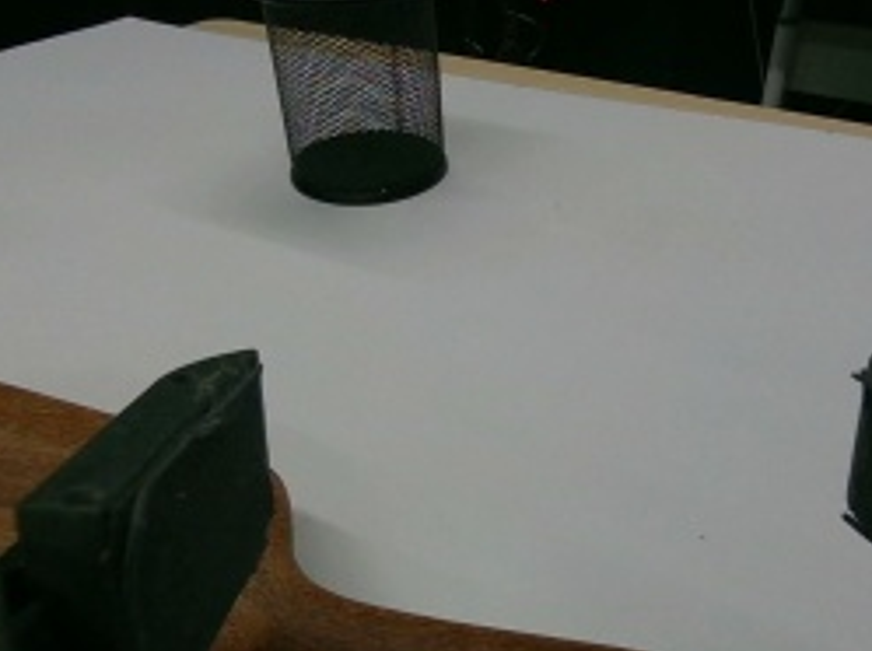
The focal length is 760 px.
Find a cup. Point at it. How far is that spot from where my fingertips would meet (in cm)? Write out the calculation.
Where the fingertips would meet: pixel (552, 389), depth ≈ 11.2 cm
Cup: pixel (348, 5), depth ≈ 31.8 cm
Ahead = object depth - fingertip depth = 31.8 - 11.2 = 20.6 cm
Right of the fingertips ≈ -6.9 cm
Down from the fingertips ≈ -14.9 cm
Total distance = √(ahead² + right² + down²) = √(20.6² + (-6.9)² + (-14.9)²) = 26.3 cm
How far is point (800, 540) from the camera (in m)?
0.211
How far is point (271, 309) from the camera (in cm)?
30.5
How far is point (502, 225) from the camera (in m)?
0.356
